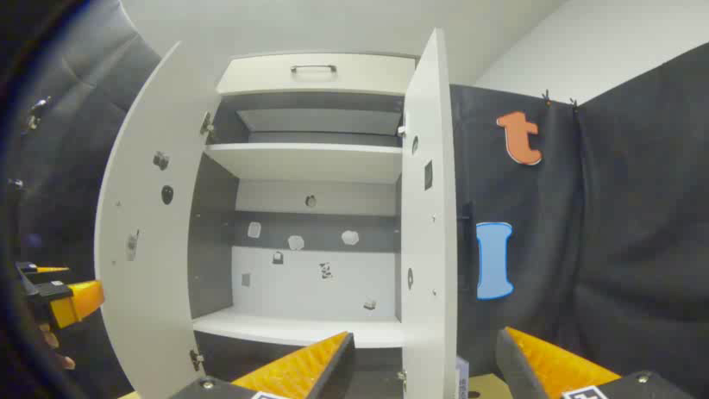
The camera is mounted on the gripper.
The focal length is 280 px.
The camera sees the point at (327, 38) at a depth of 72.6in.
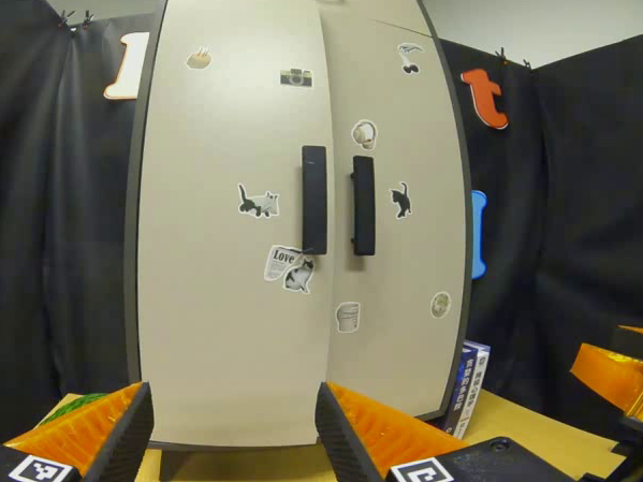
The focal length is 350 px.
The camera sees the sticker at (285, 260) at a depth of 17.0in.
